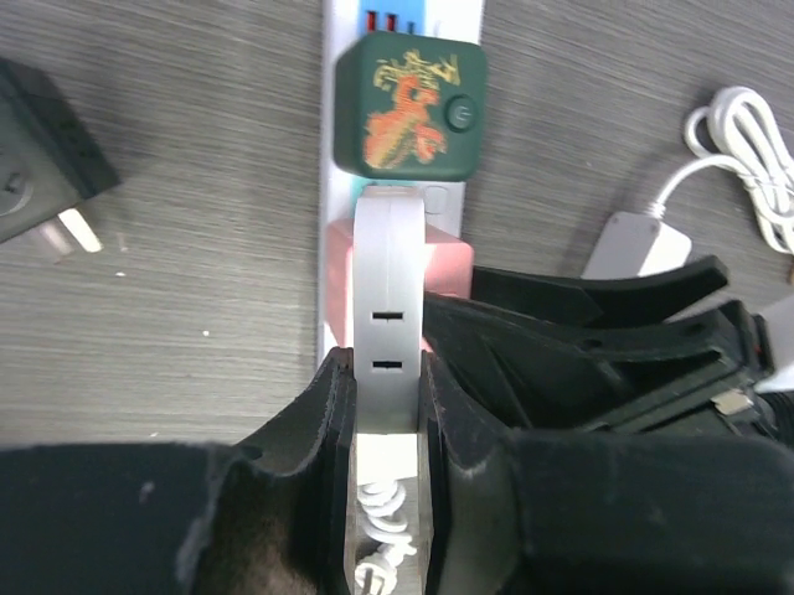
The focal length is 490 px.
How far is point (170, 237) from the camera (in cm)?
26.5
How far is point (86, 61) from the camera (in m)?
0.230
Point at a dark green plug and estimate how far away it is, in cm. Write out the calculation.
Position in the image: (410, 102)
Endpoints: (406, 178), (412, 34)
Size in the image = sqrt((412 - 406)**2 + (178 - 34)**2) = 144 px
Actual size ~ 5.5 cm
Depth = focal length * actual size / size in the image = 490 * 5.5 / 144 = 18.7 cm
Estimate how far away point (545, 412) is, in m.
0.193
